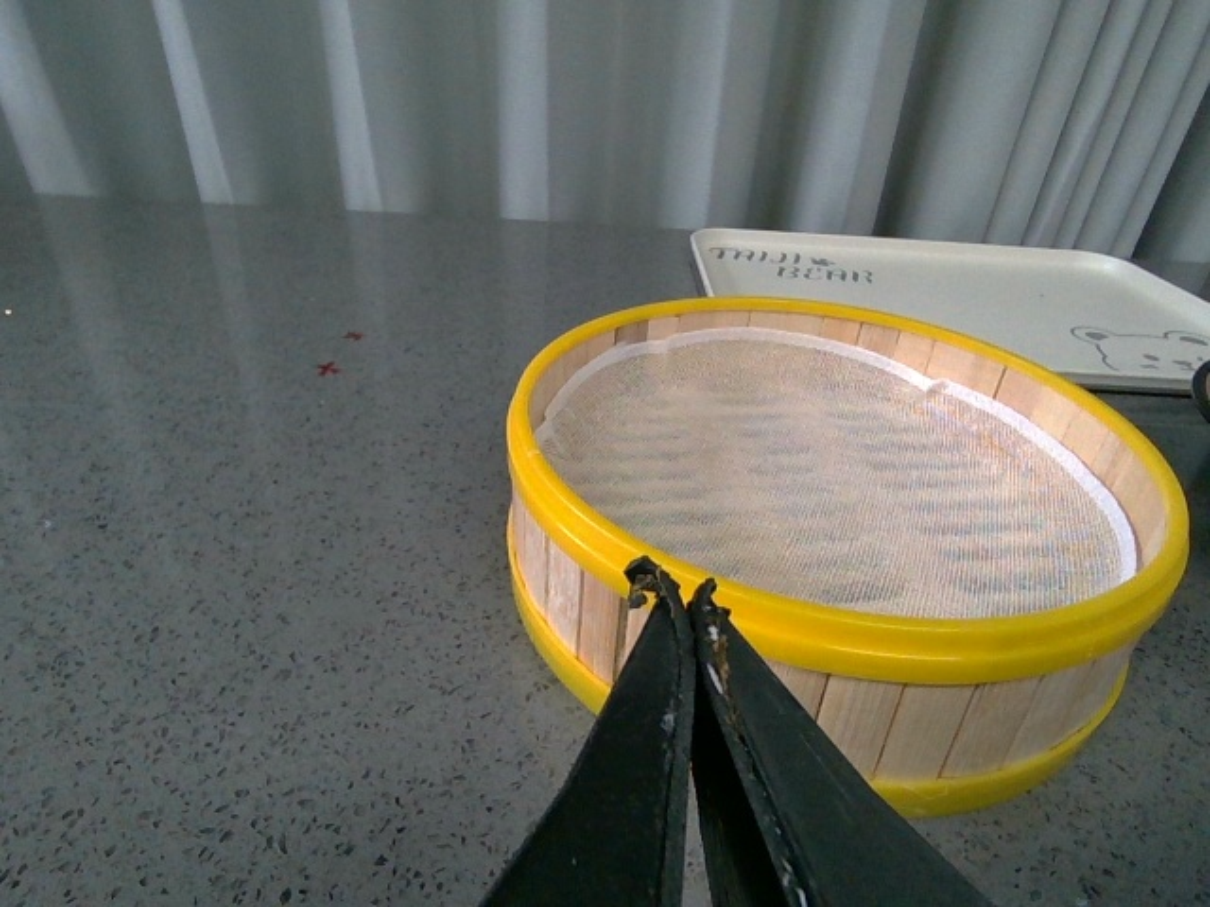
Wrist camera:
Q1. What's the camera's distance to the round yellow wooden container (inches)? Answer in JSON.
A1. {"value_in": 7.1}

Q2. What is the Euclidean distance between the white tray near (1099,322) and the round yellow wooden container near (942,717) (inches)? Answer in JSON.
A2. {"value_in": 19.6}

